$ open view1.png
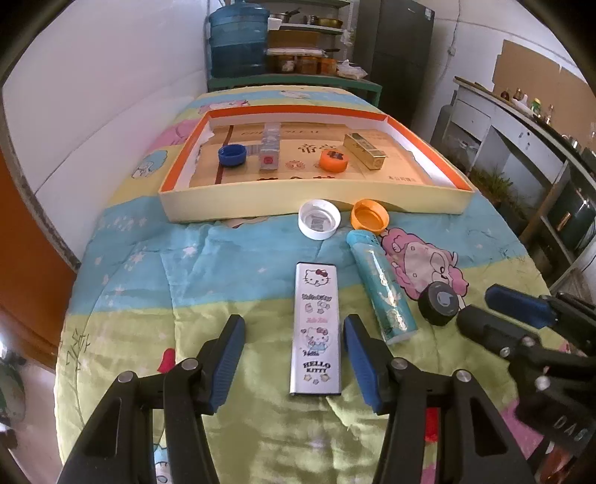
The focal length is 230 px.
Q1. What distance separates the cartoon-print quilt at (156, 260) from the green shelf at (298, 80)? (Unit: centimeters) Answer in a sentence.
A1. The real-world distance between the cartoon-print quilt at (156, 260) and the green shelf at (298, 80) is approximately 101.7 cm.

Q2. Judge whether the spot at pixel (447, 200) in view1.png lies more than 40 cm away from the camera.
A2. no

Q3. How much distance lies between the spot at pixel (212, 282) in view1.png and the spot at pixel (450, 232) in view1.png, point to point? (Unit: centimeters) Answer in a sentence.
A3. The 3D distance between the spot at pixel (212, 282) in view1.png and the spot at pixel (450, 232) in view1.png comes to 21.3 cm.

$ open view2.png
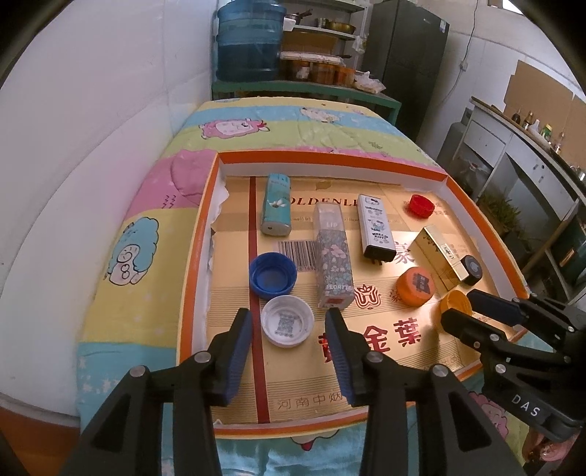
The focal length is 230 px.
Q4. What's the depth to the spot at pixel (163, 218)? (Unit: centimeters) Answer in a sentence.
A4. From where the picture was taken, the spot at pixel (163, 218) is about 18.4 cm away.

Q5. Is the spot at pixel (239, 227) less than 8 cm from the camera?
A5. no

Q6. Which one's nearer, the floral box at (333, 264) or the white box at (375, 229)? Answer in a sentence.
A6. Out of the floral box at (333, 264) and the white box at (375, 229), closest to the camera is the floral box.

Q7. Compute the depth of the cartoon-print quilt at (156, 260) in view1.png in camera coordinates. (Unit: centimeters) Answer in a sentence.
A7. The estimated depth of the cartoon-print quilt at (156, 260) in view1.png from the camera is 14.5 cm.

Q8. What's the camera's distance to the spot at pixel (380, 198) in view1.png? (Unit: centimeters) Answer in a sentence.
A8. From where the picture was taken, the spot at pixel (380, 198) in view1.png is about 17.9 cm away.

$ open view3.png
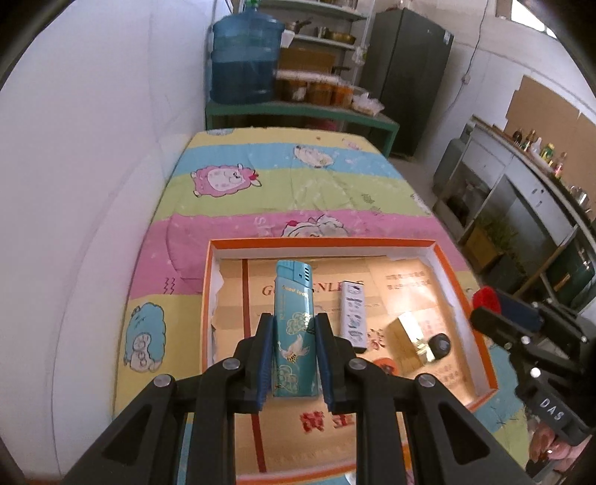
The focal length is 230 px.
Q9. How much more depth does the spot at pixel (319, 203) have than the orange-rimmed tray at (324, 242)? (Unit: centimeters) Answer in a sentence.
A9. Depth-wise, the spot at pixel (319, 203) exceeds the orange-rimmed tray at (324, 242) by 9.0 cm.

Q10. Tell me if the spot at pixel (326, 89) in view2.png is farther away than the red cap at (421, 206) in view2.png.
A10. yes

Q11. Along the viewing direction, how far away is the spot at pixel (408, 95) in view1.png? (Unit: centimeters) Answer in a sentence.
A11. The scene depth at the spot at pixel (408, 95) in view1.png is 157.0 cm.

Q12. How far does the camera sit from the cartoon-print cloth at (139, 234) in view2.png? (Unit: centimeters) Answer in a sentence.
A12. The cartoon-print cloth at (139, 234) in view2.png is at a depth of 16.9 cm.

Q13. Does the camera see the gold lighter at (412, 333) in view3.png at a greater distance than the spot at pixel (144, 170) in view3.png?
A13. no

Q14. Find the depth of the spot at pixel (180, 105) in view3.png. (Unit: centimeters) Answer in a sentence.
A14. Measured from the camera, the spot at pixel (180, 105) in view3.png is 38.5 cm away.

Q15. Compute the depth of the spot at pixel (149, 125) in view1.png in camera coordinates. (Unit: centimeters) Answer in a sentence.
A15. The z-distance from the camera to the spot at pixel (149, 125) in view1.png is 28.6 cm.

